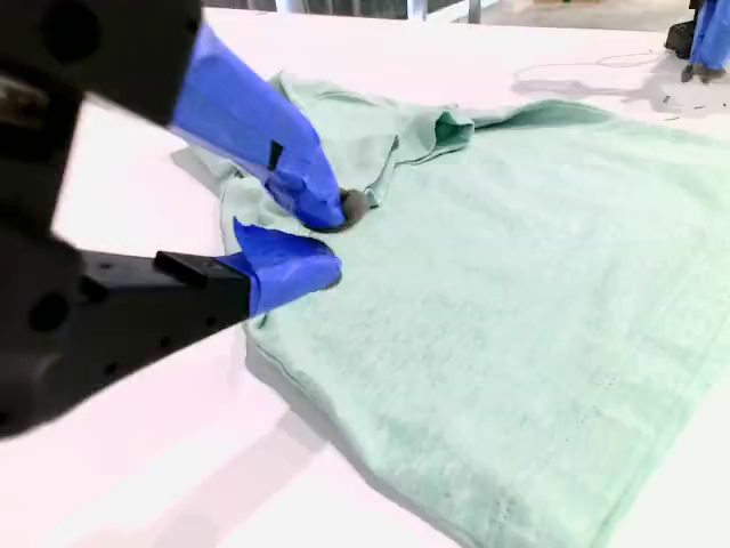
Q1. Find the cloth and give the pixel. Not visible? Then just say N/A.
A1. (513, 287)

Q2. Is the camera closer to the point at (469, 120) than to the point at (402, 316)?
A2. no

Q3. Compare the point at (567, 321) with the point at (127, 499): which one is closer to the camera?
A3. the point at (127, 499)

